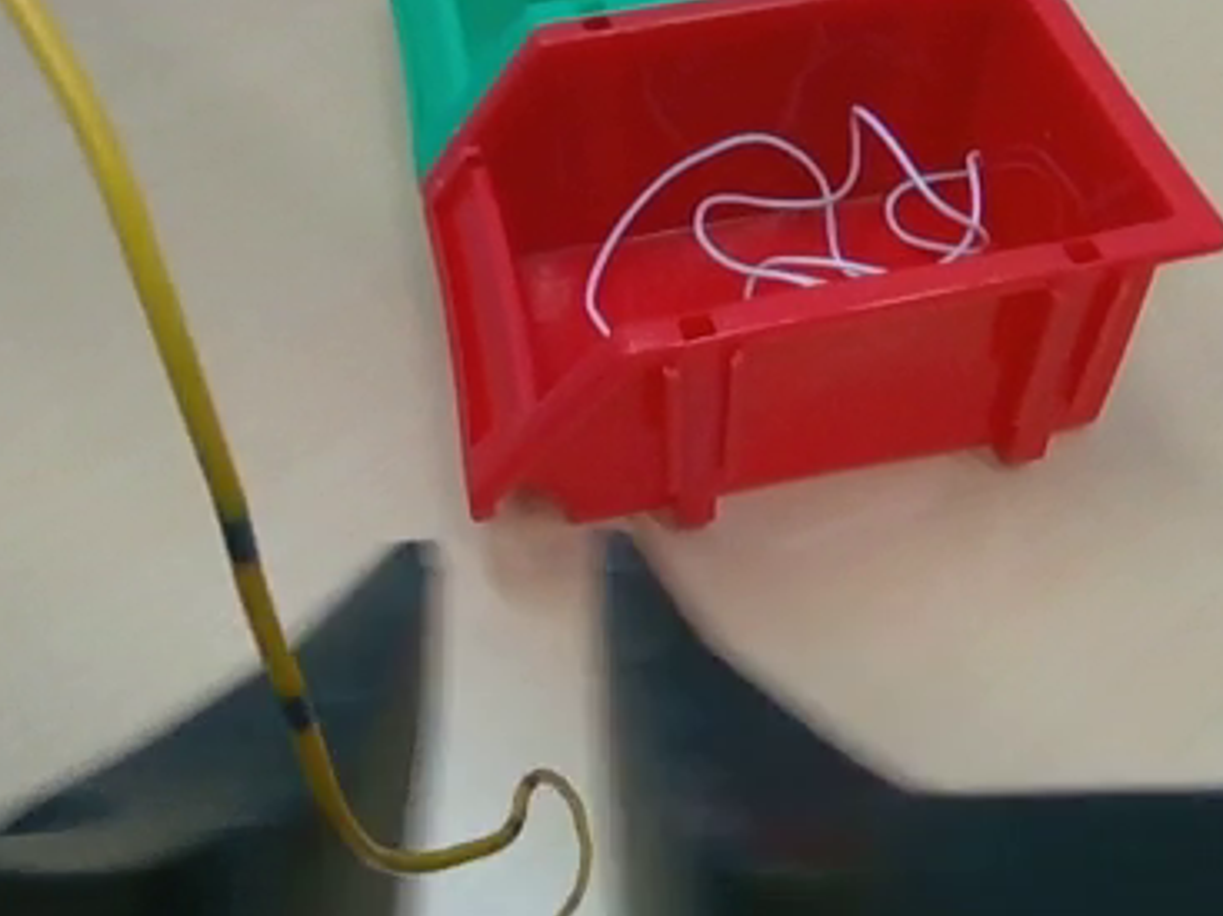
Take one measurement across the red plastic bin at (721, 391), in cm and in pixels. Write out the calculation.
Real span ~ 18.5 cm
Opposite edges: (444, 302), (1194, 183)
Span in the image = sqrt((1194 - 444)**2 + (302 - 183)**2) = 759 px
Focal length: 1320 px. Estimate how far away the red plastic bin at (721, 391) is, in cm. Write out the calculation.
Depth = focal length * real span / span in the image = 1320 * 18.5 / 759 = 32.2 cm
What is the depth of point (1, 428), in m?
0.380
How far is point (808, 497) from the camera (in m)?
0.347
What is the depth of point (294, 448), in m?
0.369
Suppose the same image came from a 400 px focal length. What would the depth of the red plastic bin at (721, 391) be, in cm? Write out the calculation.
Depth = focal length * real span / span in the image = 400 * 18.5 / 759 = 9.7 cm
